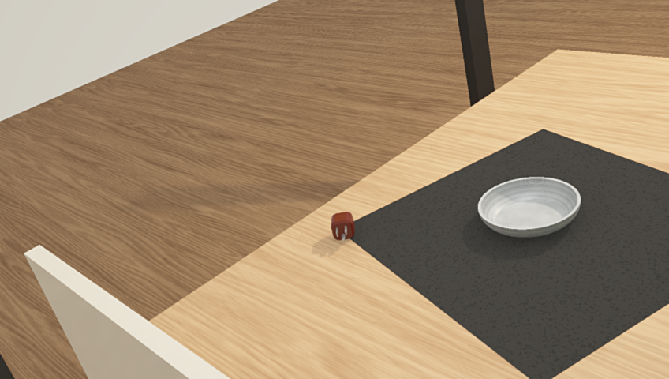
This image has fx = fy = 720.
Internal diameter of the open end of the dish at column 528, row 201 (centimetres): 12.5
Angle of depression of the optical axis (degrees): 27
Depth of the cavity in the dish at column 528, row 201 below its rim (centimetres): 2.4
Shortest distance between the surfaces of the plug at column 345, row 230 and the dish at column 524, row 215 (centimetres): 17.7
